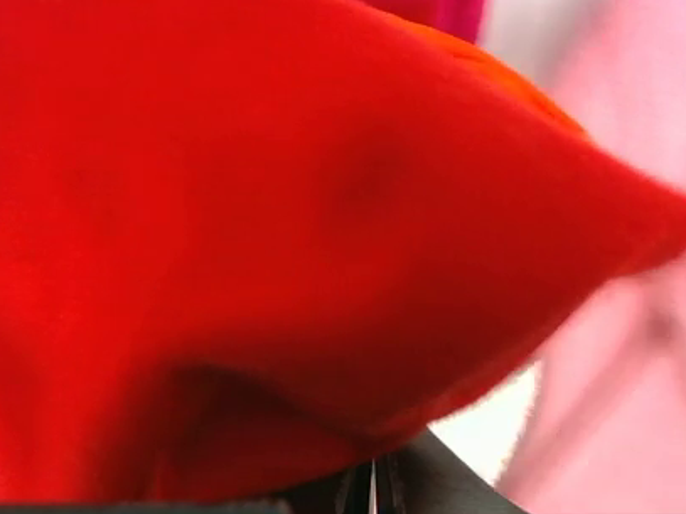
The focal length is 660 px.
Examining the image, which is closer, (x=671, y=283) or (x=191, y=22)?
(x=191, y=22)

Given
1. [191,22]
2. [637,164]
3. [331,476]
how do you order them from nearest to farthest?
[331,476], [191,22], [637,164]

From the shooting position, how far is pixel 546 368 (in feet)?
0.468

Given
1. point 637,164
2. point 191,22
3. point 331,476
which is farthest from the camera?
point 637,164

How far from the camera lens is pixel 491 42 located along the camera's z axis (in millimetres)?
126

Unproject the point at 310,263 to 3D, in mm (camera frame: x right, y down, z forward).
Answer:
(-5, 1, 102)

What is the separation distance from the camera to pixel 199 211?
4.33 inches

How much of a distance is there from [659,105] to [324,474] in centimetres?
9.4

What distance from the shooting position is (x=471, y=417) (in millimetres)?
148

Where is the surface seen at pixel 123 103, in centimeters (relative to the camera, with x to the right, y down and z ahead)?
(-3.6, -2.5, 11.5)

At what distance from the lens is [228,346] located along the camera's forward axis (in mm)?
103

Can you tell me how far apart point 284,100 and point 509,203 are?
3.8 centimetres

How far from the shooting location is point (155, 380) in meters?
0.109

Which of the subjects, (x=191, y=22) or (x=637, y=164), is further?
(x=637, y=164)

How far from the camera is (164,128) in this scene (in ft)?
0.368

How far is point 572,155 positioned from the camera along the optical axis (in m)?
0.098

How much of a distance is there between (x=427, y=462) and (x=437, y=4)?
3.14 inches

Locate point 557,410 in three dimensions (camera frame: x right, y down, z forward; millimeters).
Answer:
(49, 35, 145)

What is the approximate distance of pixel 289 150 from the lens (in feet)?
0.340

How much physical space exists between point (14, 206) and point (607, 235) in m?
0.103

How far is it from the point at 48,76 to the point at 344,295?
65mm

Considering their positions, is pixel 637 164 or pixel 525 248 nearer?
pixel 525 248

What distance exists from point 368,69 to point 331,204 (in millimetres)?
20
